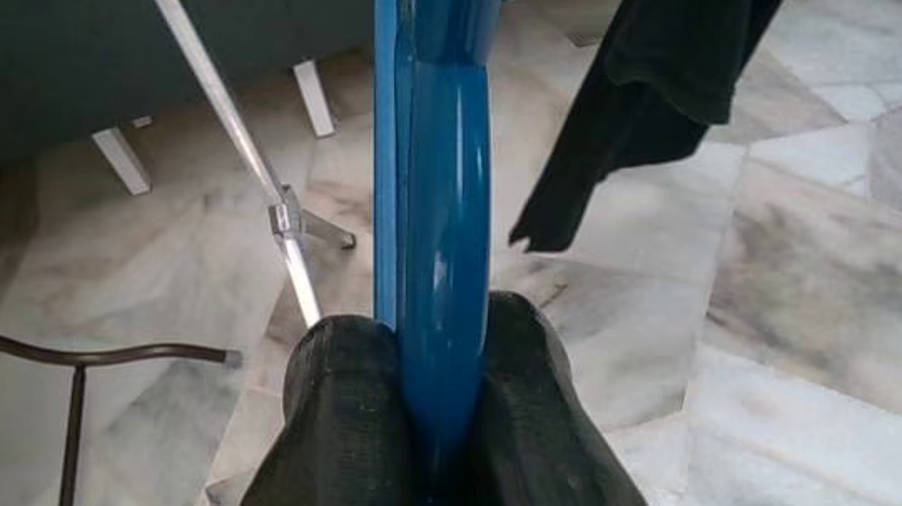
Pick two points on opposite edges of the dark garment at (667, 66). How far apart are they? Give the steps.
Real size ≈ 10.9 cm
Edges: (607, 35), (728, 99)
Size in the image = √((728 - 607)² + (99 - 35)²) = 137 px
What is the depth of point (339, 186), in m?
1.25
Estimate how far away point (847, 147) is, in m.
1.04
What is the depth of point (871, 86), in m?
1.11
